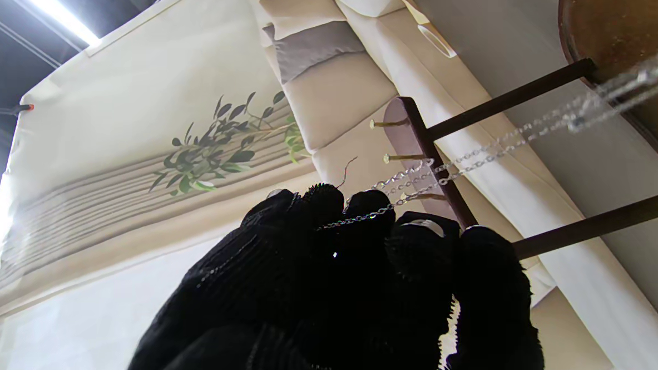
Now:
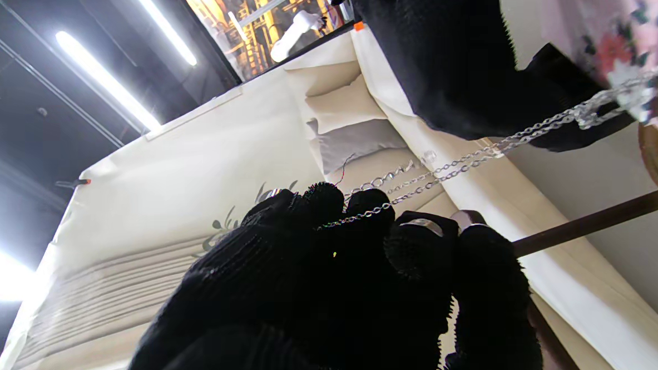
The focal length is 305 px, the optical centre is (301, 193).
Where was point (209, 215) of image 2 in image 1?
[168, 132]
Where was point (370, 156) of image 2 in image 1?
[327, 61]
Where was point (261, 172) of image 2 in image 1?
[217, 85]
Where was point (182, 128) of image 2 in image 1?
[125, 40]
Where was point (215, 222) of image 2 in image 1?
[175, 139]
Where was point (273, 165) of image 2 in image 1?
[229, 77]
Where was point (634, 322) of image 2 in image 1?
[544, 197]
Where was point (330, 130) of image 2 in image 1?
[287, 35]
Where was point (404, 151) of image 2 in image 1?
[362, 55]
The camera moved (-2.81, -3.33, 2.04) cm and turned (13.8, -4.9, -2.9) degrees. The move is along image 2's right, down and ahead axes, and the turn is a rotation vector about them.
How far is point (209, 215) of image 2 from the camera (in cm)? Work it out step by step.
Match in image 1: (168, 132)
Lens distortion: small
Corrected for the turn = (168, 132) rotated by (-13.8, 4.9, 2.9) degrees = (202, 201)
Shift in y = 201 - 215 = -14 px
Pixels from centre = 201 - 193 = 8 px
Depth = (focal length * move down - pixels from centre * move ahead) / shift = (305 * (-3.33) - 8 * 2.04) / (-14) = (-1015.65 - 16.32) / (-14) = -1031.97 / (-14) = 73.7 cm
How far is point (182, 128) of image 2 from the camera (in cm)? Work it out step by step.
Match in image 1: (125, 40)
Lens distortion: small
Corrected for the turn = (125, 40) rotated by (-13.8, 4.9, 2.9) degrees = (176, 121)
Shift in y = 121 - 128 = -7 px, too small to triangulate
Depth by eye ≈ 99.1 cm
